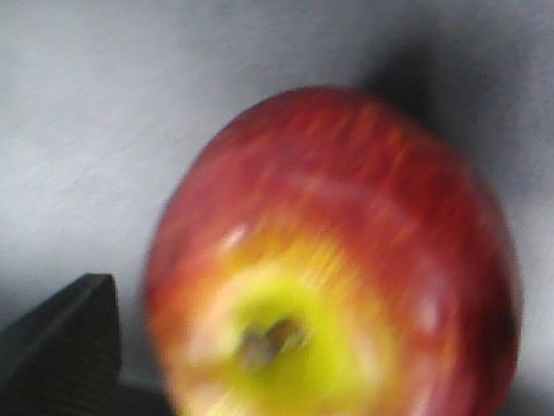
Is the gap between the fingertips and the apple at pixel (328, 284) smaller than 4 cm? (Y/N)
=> Y
